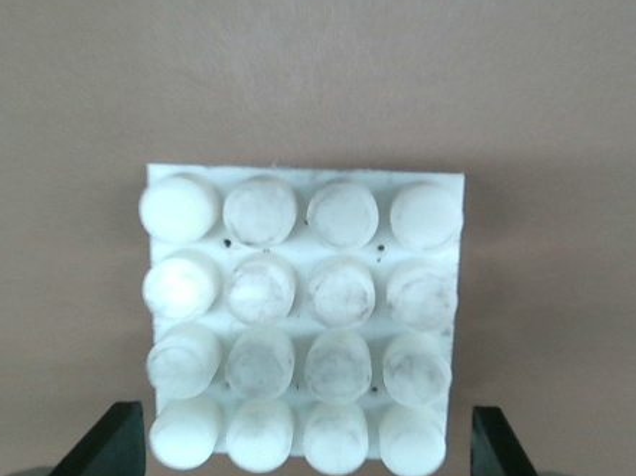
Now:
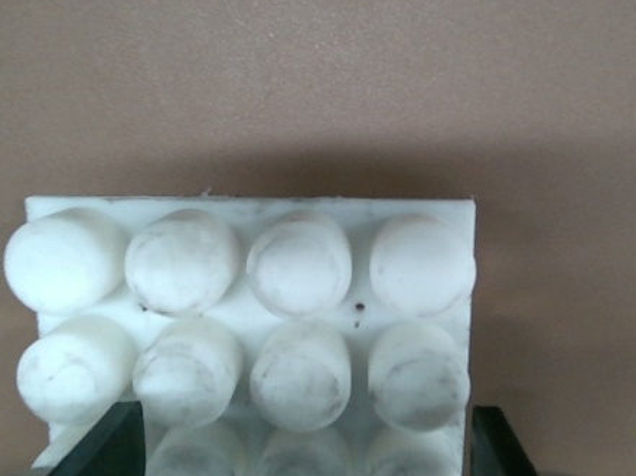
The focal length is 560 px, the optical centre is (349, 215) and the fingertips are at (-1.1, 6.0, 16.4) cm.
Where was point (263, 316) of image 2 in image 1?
[313, 251]
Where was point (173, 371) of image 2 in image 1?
[254, 284]
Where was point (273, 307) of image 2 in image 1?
[324, 241]
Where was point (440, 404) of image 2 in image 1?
[436, 312]
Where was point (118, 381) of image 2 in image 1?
[214, 292]
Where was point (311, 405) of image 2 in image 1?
[348, 310]
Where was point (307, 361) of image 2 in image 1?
[347, 279]
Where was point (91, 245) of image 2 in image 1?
[201, 196]
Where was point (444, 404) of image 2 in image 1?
[439, 312]
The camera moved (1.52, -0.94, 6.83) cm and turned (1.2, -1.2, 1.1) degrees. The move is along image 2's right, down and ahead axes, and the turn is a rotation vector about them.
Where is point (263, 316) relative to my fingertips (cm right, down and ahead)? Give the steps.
Match in image 1: (313, 251)
Lens distortion: small
With the camera's turn undone = (313, 251) rotated by (-1.2, 1.2, -1.1) degrees = (326, 263)
Shift in x = 326 - 263 = 63 px
Pixels from centre = 326 - 349 = -23 px
Depth = (focal length · move right - pixels from centre · move ahead) / shift = (560 · 1.52 - (-23) · 6.83) / 63 = (851.2 - (-157.09)) / 63 = 1008.29 / 63 = 16.0 cm
Right of the camera = (x - centre x) · depth / focal length = (263 - 349) · 16.0 / 560 = -2.5 cm
Down from the camera = (y - centre y) · depth / focal length = (316 - 215) · 16.0 / 560 = 2.9 cm
From the fingertips = (right, down, depth) - fingertips = (-2.5, 2.9, 16.0) - (-1.1, 6.0, 16.4) = (-1.4, -3.1, -0.4) cm
Would closing now pinch that exact spot? no
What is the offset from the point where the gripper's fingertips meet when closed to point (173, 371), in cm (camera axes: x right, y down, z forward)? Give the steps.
Match in image 1: (254, 284)
Lens distortion: small
With the camera's turn undone = (254, 284) rotated by (-1.2, 1.2, -1.1) degrees = (267, 297)
Shift in x = 267 - 173 = 94 px
Pixels from centre = 267 - 349 = -82 px
Depth = (focal length · move right - pixels from centre · move ahead) / shift = (560 · 1.52 - (-82) · 6.83) / 94 = (851.2 - (-560.06)) / 94 = 1411.26 / 94 = 15.0 cm
Right of the camera = (x - centre x) · depth / focal length = (173 - 349) · 15.0 / 560 = -4.7 cm
Down from the camera = (y - centre y) · depth / focal length = (371 - 215) · 15.0 / 560 = 4.2 cm
From the fingertips = (right, down, depth) - fingertips = (-4.7, 4.2, 15.0) - (-1.1, 6.0, 16.4) = (-3.6, -1.8, -1.4) cm
Would closing now pinch that exact spot? no
